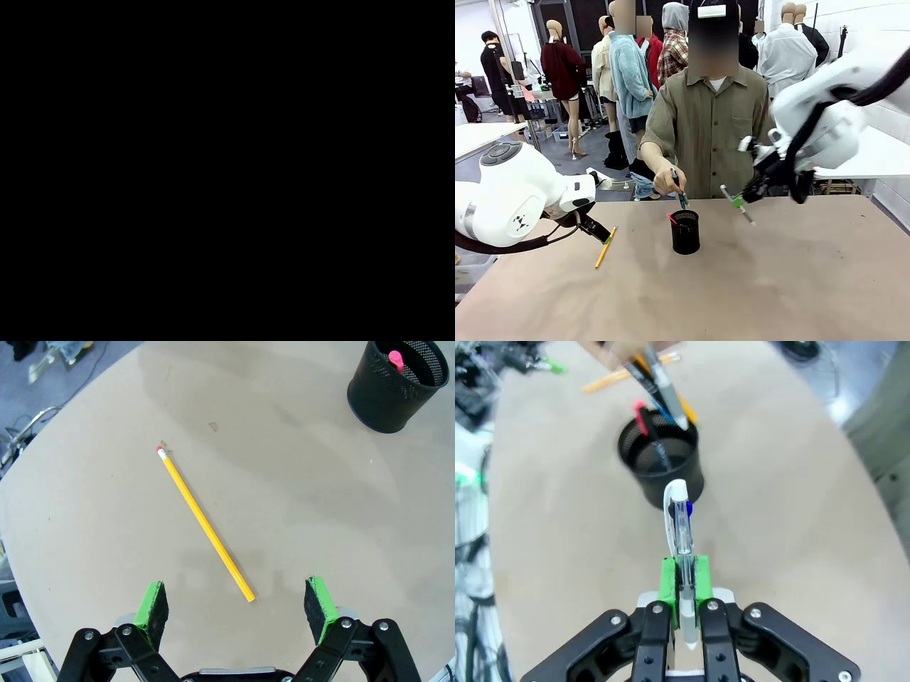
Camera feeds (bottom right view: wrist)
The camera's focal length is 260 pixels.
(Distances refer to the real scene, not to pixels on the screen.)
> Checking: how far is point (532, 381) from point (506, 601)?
463 millimeters
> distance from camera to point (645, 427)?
252 millimeters
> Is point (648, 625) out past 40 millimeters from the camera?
yes
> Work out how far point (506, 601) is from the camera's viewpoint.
305 millimeters
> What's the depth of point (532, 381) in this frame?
451 millimeters
